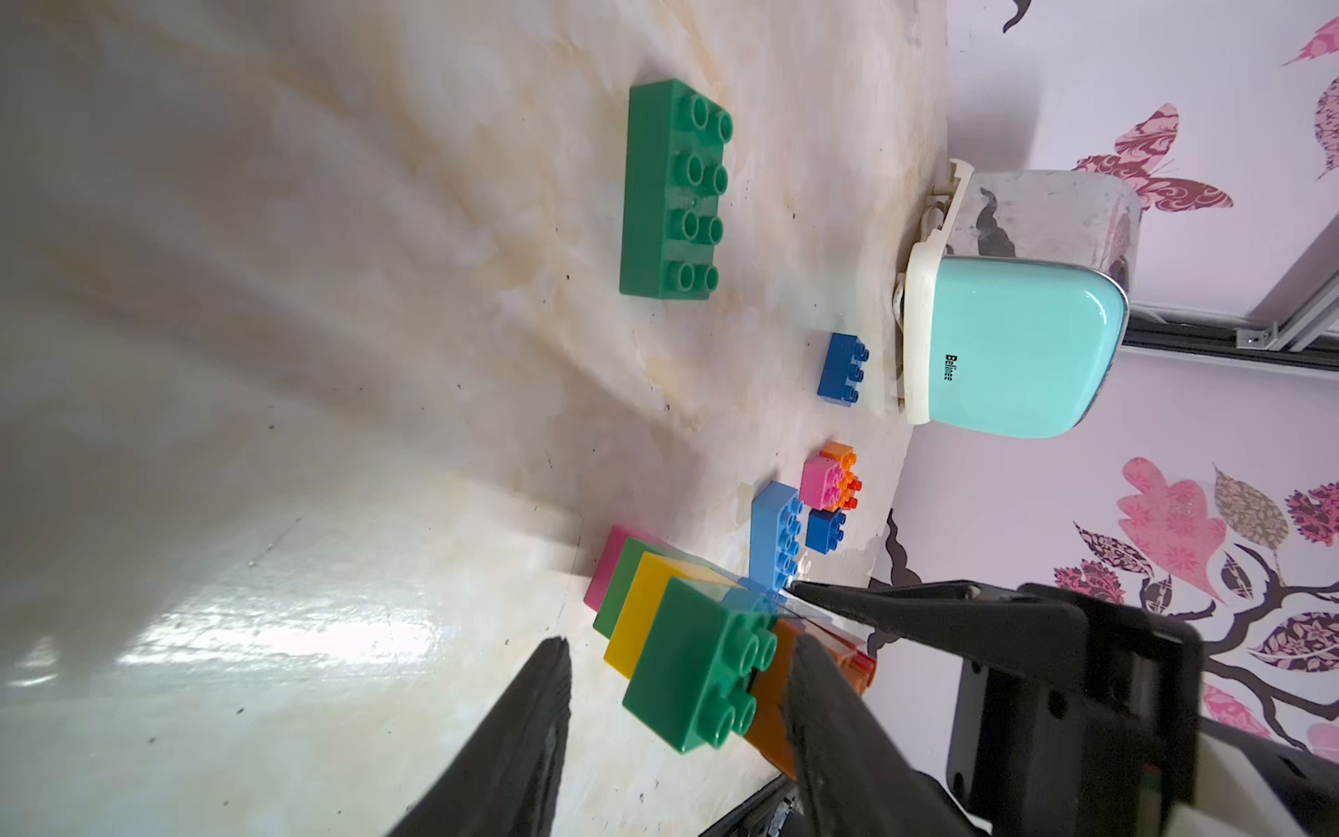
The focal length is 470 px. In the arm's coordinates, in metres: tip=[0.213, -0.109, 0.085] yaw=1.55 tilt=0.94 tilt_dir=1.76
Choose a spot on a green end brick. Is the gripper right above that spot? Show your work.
Green end brick: at (699, 667)
Where the gripper would land: (471, 538)
Offset right in the image ≈ 0.013 m
Offset up in the image ≈ -0.012 m
Image right, in the arm's axes = (cos(yaw), sin(yaw)) = (cos(1.55), sin(1.55)) = (0.021, 1.000)
Image up, in the arm's axes = (-sin(yaw), cos(yaw)) = (-1.000, 0.021)
Move = offset right × image right + offset up × image up = 0.013 × (0.021, 1.000) + (-0.012) × (-1.000, 0.021) = (0.012, 0.013) m
New position = tip + move = (0.213, -0.109) + (0.012, 0.013) = (0.225, -0.096) m
Distance to move = √(0.012² + 0.013²) = 0.018 m
Lined up (within 0.02 m)? 0.018 < 0.02, so yes
